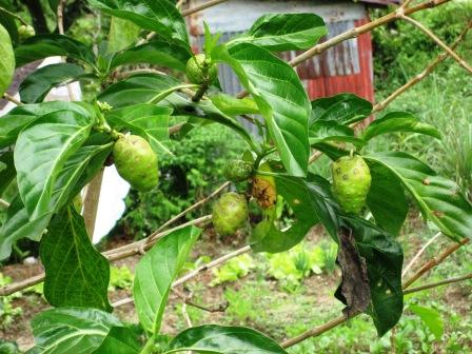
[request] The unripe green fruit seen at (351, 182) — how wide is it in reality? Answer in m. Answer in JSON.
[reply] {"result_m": 0.04}
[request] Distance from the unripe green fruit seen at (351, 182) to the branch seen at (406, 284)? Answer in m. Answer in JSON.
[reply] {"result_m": 0.45}
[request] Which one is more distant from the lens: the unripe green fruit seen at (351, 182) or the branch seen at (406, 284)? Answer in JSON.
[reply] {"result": "branch"}
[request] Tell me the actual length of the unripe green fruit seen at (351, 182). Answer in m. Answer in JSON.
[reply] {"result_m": 0.06}
